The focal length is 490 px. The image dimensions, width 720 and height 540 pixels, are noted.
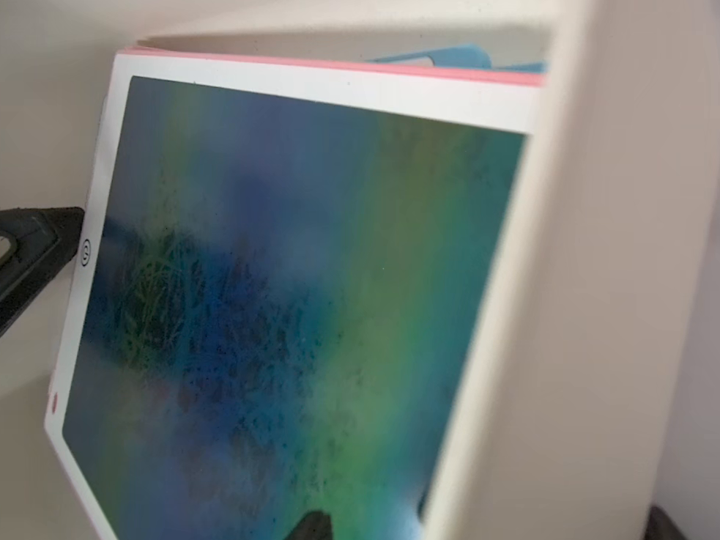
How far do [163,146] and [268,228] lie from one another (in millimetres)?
81

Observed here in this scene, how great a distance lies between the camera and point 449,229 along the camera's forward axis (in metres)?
0.103

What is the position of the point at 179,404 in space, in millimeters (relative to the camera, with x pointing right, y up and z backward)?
(-58, -43, -187)

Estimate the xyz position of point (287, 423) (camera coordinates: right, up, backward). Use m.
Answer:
(-0.018, -0.039, -0.141)

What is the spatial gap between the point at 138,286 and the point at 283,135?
4.07 inches

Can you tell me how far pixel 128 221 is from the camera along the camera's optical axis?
234mm

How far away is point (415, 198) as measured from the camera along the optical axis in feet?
0.362

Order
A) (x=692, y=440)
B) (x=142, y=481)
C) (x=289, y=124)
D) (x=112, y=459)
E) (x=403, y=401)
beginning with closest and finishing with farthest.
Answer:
(x=692, y=440), (x=403, y=401), (x=289, y=124), (x=142, y=481), (x=112, y=459)

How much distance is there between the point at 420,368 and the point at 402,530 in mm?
32

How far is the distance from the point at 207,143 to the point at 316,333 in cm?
8.6

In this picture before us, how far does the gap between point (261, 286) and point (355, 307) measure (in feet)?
0.140

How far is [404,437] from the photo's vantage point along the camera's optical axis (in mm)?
108

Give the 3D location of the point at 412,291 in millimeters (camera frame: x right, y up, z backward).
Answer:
(12, -4, -109)

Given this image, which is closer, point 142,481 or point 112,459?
point 142,481

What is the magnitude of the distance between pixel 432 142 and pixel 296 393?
73mm

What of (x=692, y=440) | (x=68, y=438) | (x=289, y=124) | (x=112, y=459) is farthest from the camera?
(x=68, y=438)

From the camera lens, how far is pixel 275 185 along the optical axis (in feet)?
0.506

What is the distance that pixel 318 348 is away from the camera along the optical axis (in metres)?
0.134

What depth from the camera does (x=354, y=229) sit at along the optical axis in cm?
12.6

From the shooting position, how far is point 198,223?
189mm

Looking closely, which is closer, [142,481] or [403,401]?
[403,401]

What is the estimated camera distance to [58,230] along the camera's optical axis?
0.831ft

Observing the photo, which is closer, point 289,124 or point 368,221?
point 368,221
